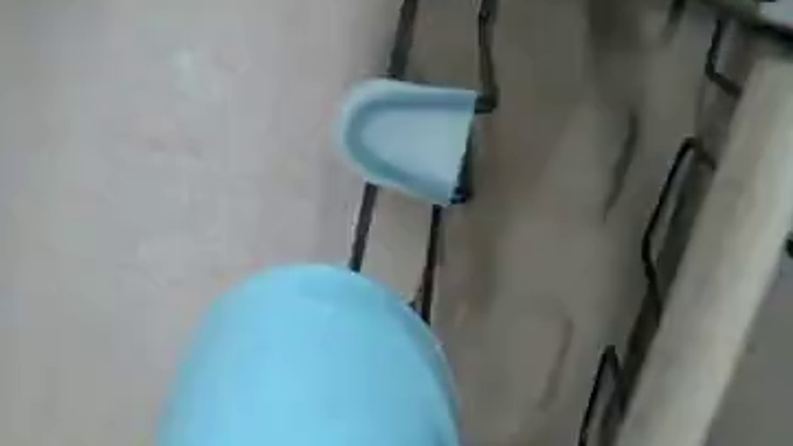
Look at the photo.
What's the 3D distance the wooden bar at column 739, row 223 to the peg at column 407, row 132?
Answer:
about 5.7 cm
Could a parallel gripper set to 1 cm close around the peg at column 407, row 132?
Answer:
no
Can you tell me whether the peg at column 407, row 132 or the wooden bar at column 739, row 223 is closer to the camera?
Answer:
the wooden bar
